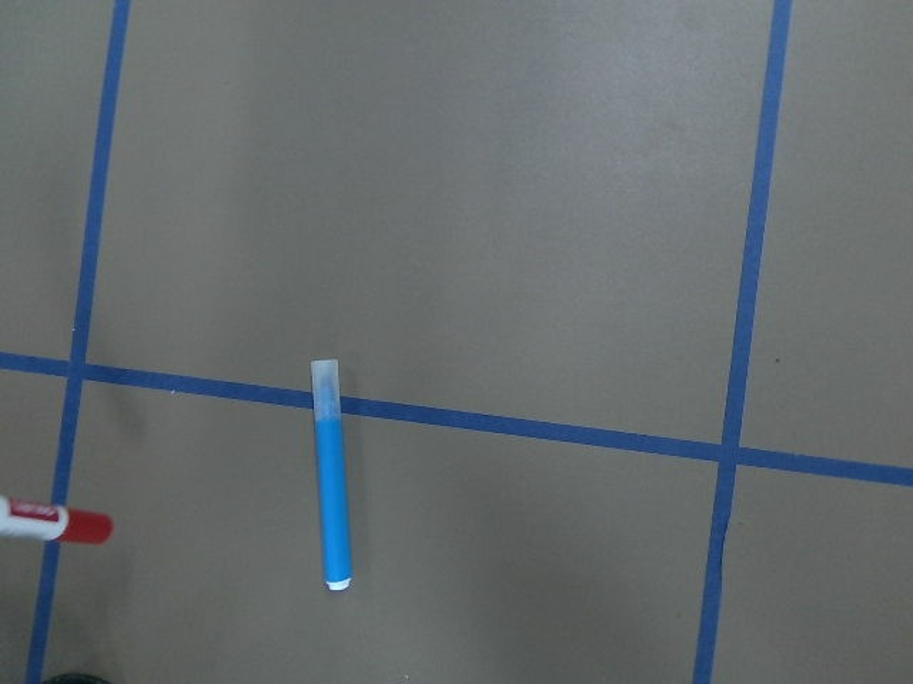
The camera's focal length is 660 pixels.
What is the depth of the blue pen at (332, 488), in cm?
38.1
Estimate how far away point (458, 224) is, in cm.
39.3
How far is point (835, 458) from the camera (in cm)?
37.4
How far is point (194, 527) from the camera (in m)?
0.40
